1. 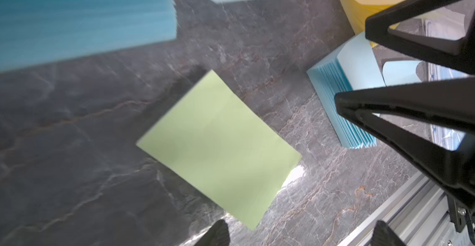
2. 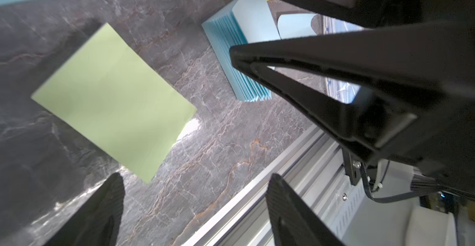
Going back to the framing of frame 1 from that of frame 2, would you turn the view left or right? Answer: Left
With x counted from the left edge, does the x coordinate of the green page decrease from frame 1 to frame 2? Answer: Yes
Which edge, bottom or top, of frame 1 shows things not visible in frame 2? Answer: Top
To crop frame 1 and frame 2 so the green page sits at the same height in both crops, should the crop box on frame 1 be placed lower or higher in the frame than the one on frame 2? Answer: Lower
